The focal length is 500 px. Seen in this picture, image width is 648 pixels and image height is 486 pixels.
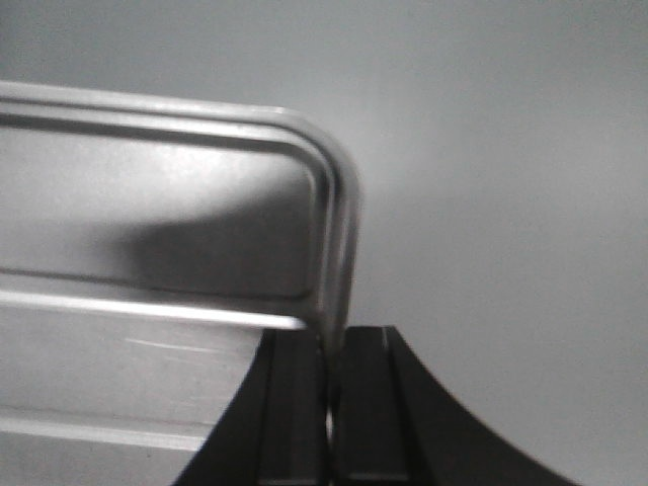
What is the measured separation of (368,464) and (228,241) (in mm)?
60

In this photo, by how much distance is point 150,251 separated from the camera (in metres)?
0.119

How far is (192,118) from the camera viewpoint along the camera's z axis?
109mm

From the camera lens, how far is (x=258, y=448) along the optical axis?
0.078m

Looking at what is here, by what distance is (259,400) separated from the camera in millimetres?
91

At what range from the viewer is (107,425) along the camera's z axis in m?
0.143

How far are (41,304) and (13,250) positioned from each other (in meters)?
0.015

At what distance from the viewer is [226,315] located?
12.3 cm

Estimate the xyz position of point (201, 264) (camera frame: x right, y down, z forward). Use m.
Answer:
(-0.029, 0.009, 0.120)

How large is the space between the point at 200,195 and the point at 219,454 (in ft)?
0.194

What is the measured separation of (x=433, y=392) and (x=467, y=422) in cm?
1.1

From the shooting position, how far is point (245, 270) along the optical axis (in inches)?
4.83

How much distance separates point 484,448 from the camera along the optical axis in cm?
7.3

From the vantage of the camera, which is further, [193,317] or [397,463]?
[193,317]

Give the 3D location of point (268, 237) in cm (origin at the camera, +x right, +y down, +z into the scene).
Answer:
(-1.3, 0.3, 11.7)

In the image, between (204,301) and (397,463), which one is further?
(204,301)

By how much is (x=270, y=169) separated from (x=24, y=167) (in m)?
0.057

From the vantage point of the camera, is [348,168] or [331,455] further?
[348,168]

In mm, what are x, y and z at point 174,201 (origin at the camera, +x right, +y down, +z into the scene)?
(-35, -6, 116)

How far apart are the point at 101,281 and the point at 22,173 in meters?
0.031

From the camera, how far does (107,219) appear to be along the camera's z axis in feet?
0.389
